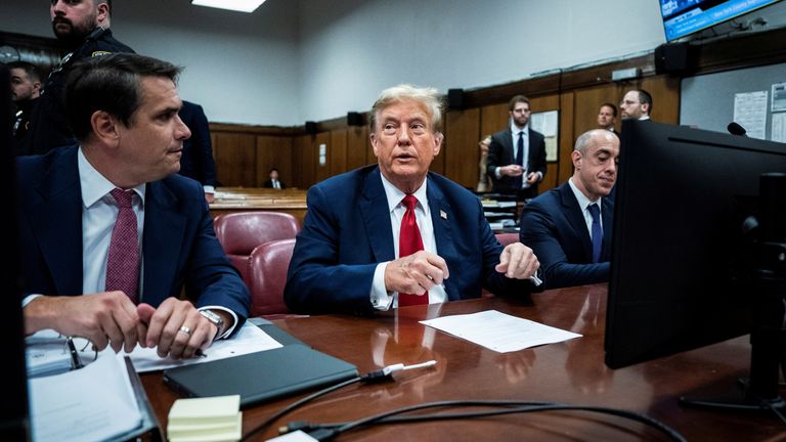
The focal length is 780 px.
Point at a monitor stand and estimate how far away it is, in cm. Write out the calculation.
Location: (763, 306)
Opposite edges: (751, 410), (778, 173)
Size in pixels = √((778 - 751)² + (410 - 173)²) = 239 px
True size ≈ 33.2 cm
Distance from the camera = focal length × true size / size in pixels = 780 × 33.2 / 239 = 108.4 cm
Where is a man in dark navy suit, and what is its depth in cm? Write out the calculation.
Location: (123, 221)
Opposite edges: (96, 57), (145, 346)
Size in pixels = √((145 - 96)² + (346 - 57)²) = 293 px
True size ≈ 59.9 cm
Distance from the camera = focal length × true size / size in pixels = 780 × 59.9 / 293 = 159.5 cm
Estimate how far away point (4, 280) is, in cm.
70.2
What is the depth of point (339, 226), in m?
1.875
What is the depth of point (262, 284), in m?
2.074
